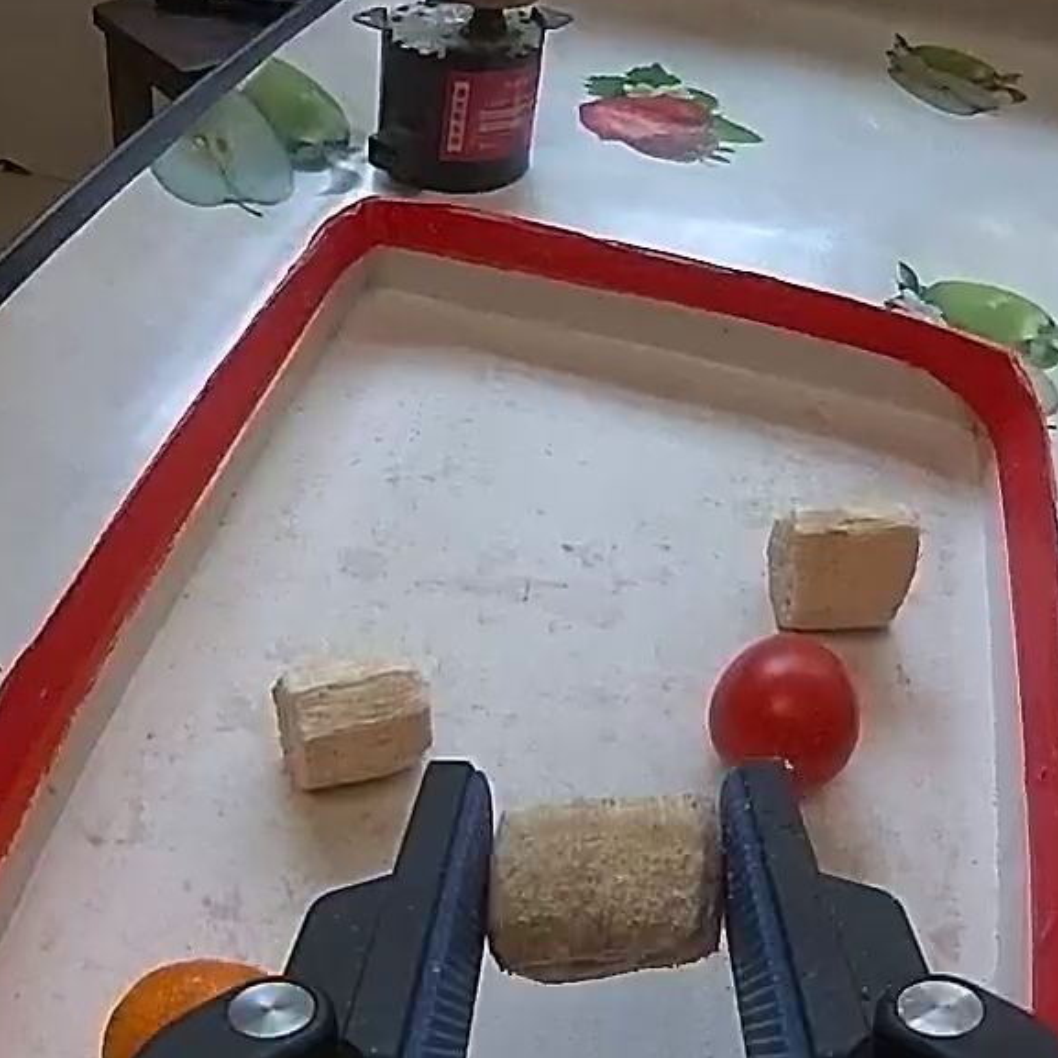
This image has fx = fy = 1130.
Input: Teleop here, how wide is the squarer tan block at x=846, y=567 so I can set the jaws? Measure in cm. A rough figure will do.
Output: 4 centimeters
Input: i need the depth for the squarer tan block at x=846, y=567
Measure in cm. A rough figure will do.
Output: 25 centimeters
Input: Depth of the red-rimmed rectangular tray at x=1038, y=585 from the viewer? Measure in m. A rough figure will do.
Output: 0.26 meters
